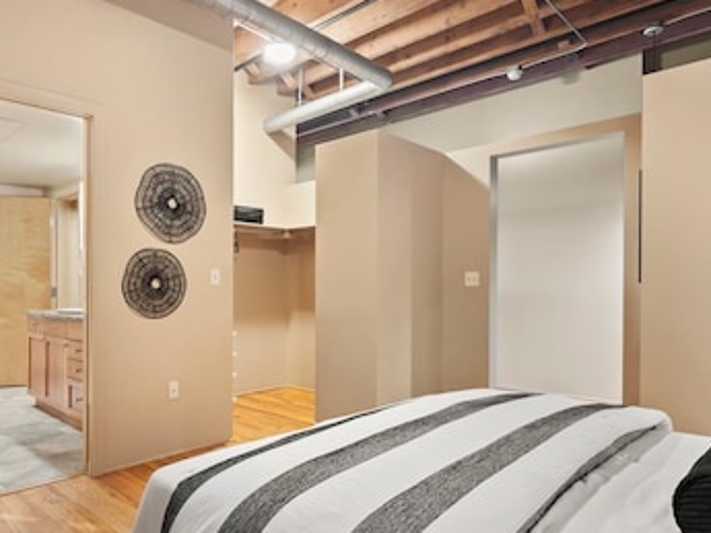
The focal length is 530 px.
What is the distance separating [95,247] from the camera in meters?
2.96

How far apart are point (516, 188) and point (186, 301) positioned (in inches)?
137

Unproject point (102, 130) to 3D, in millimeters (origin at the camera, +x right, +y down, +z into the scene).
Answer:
(-1517, -802, 3005)

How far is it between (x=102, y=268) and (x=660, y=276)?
322 cm

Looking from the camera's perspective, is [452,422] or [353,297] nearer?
[452,422]

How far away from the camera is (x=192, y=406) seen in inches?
137

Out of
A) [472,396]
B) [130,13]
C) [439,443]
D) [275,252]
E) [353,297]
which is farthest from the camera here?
[275,252]

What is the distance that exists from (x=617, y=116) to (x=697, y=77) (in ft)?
4.30

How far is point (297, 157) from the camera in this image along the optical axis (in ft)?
20.6

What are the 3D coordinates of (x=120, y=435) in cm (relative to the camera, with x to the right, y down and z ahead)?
(-145, 103, 305)

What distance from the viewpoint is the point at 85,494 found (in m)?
2.65

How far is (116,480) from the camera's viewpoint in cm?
287

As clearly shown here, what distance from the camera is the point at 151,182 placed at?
10.7 feet

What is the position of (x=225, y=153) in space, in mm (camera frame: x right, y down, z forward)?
(-953, -803, 3731)

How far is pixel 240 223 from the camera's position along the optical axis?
16.3 ft

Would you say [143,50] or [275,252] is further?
[275,252]

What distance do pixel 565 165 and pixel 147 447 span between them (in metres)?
4.31

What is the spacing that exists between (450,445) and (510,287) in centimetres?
410

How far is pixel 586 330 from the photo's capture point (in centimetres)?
501

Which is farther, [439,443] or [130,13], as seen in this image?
[130,13]

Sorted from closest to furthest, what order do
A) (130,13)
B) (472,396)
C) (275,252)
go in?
(472,396)
(130,13)
(275,252)

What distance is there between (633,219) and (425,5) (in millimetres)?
2162

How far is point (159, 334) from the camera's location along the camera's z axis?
3.30 meters
